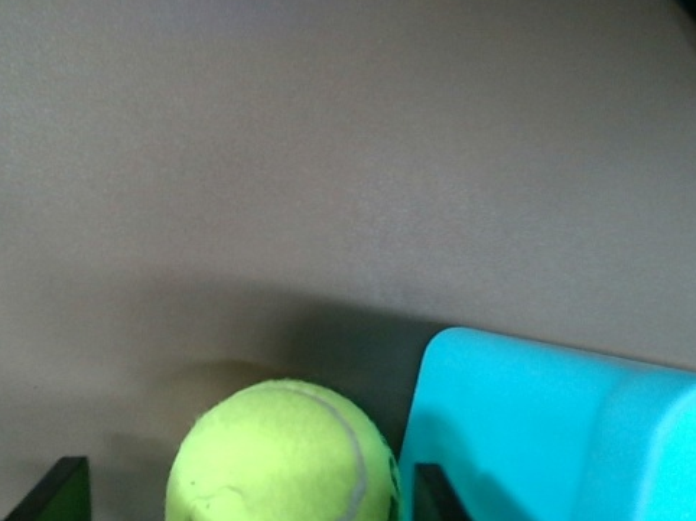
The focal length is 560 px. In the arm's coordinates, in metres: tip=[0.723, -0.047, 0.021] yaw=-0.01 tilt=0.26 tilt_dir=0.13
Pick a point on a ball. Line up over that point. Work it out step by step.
Ball: pixel (280, 501)
Spot straight below the gripper: (254, 475)
Offset right in the image ≈ 0.000 m
Offset up in the image ≈ 0.008 m (measured in the arm's xy plane; from this camera angle, the point appears below the landing spot)
Image right, in the arm's axes = (cos(yaw), sin(yaw)) = (cos(-0.01), sin(-0.01)) = (1.000, -0.010)
Image up, in the arm's axes = (-sin(yaw), cos(yaw)) = (0.010, 1.000)
Move = offset right × image right + offset up × image up = 0.000 × (1.000, -0.010) + 0.008 × (0.010, 1.000) = (0.000, 0.008) m
Goal = tip + move = (0.723, -0.047) + (0.000, 0.008) = (0.723, -0.039) m
Length of the move = √(0.000² + 0.008²) = 0.008 m
Lined up already (within 0.02 m)? 0.008 < 0.02, so yes
